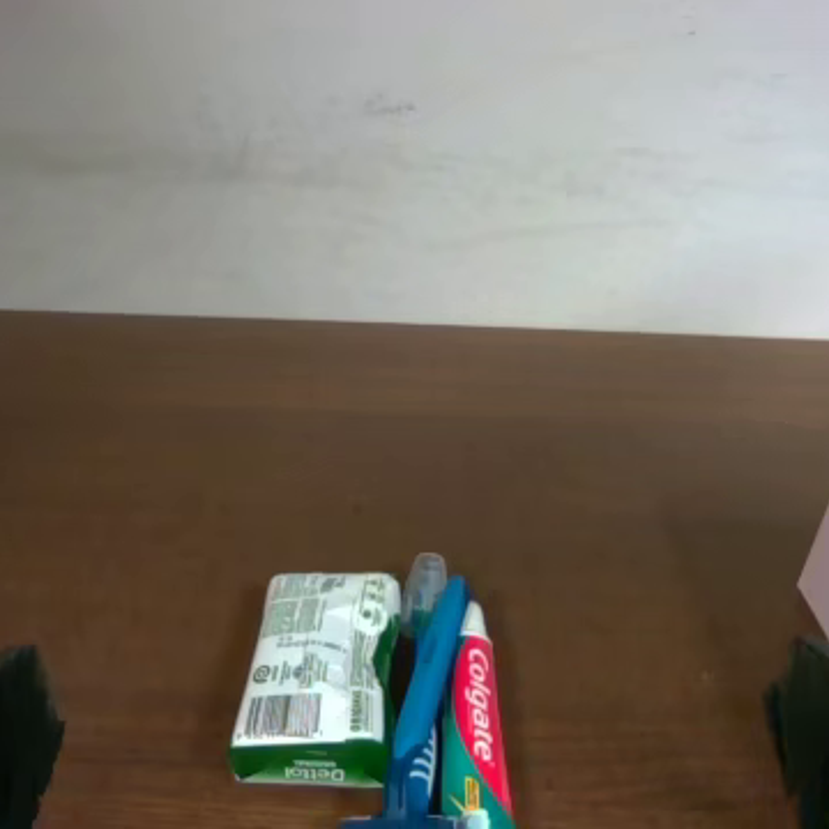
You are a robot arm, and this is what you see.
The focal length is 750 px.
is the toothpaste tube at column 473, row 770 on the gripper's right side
yep
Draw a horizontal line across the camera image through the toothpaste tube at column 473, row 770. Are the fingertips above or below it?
above
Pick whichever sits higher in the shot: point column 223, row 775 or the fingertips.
the fingertips
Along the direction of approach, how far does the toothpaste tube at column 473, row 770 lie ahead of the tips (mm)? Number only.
102
